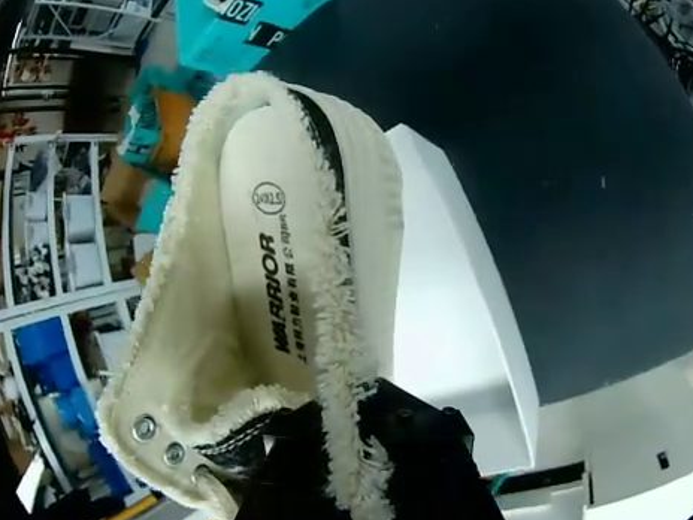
Which sits in front relative to the camera, pixel [502, 126] or pixel [182, 102]? Return JSON.

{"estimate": "pixel [502, 126]"}

Pixel [532, 181] — depth in millimeters? Return JSON.

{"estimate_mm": 333}

Which one is less deep in the scene, pixel [460, 218] or pixel [420, 319]? Return JSON.

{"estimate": "pixel [460, 218]"}

